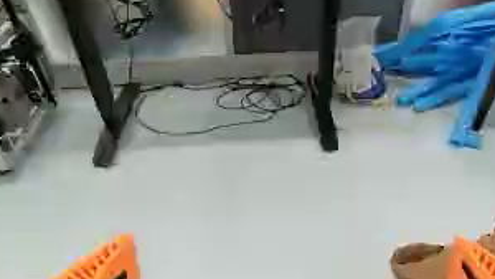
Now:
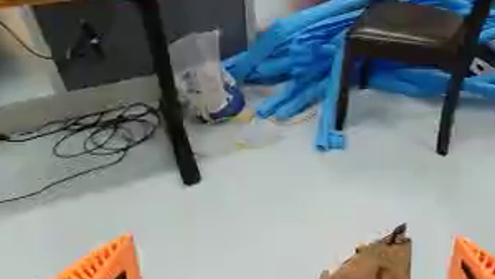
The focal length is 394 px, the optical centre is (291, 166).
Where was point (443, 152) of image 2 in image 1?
out of view
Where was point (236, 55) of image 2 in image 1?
[386, 44]
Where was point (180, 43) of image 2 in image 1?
[347, 24]
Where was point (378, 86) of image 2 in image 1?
out of view
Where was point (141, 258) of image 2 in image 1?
[280, 202]
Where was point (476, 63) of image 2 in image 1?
out of view
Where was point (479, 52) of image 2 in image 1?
out of view
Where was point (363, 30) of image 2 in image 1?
out of view
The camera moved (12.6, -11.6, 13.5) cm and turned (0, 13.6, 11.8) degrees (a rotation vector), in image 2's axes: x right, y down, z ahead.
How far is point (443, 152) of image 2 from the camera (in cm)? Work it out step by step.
In image 1: out of view, so can't triangulate
Estimated depth: about 157.2 cm
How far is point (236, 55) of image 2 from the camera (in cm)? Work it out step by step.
In image 1: (386, 44)
Lens distortion: small
Corrected for the turn = (386, 44) rotated by (0, -13.6, -11.8) degrees = (265, 40)
Shift in x = 265 - 236 = 29 px
Pixels from centre = 265 - 291 = -26 px
Depth = (focal length * move right - pixels from centre * move ahead) / shift = (394 * 12.6 - (-26) * 13.5) / 29 = (4964.4 - (-351)) / 29 = 5315.4 / 29 = 183.3 cm
